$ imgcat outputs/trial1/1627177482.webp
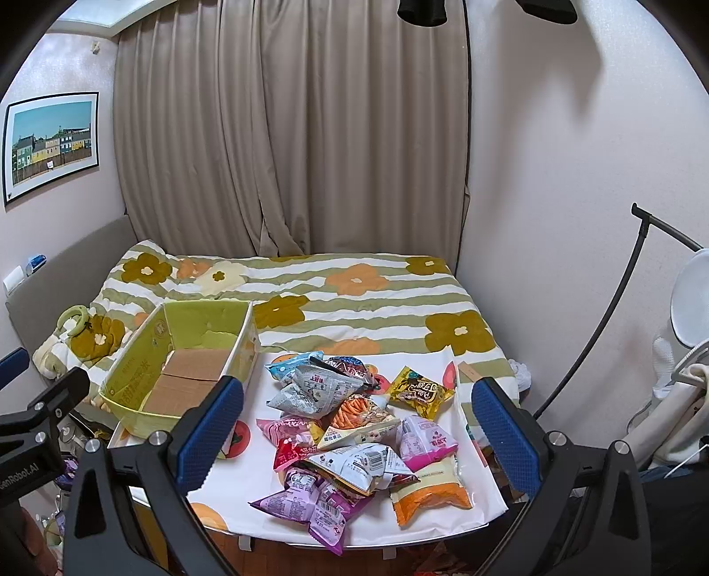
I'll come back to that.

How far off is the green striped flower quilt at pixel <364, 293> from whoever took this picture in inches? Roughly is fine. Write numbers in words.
forty-four inches

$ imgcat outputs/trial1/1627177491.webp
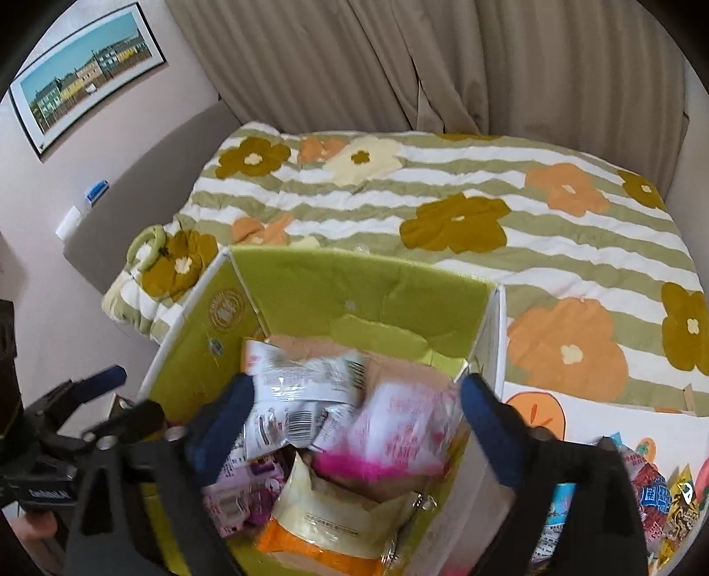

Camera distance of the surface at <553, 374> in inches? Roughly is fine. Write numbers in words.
fourteen inches

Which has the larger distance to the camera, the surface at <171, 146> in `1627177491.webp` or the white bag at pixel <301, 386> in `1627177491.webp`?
the surface at <171, 146> in `1627177491.webp`

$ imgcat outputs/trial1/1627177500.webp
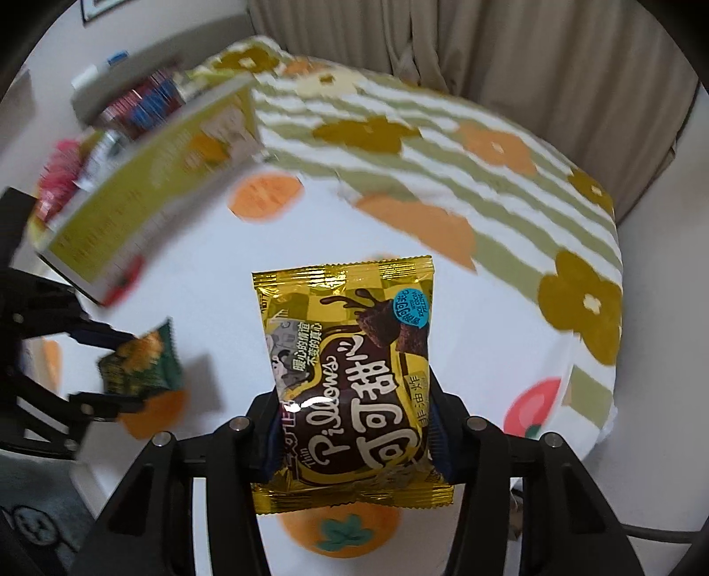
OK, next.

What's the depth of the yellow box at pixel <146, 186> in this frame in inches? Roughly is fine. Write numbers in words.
seven inches

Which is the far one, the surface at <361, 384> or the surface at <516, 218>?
the surface at <516, 218>

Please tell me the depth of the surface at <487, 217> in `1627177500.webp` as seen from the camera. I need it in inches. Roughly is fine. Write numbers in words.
nineteen inches

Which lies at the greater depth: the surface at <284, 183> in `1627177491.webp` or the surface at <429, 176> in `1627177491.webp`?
the surface at <284, 183> in `1627177491.webp`

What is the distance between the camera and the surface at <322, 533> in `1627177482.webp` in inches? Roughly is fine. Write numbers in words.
nine inches

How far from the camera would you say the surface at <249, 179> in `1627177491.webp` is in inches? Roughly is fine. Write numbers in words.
thirty-two inches

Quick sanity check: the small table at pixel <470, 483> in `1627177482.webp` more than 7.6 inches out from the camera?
yes

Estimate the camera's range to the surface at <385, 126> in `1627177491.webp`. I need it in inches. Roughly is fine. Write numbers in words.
thirty-nine inches

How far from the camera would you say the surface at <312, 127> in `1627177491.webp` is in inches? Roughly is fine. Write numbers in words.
forty-four inches

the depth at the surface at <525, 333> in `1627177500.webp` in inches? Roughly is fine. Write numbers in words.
eight inches

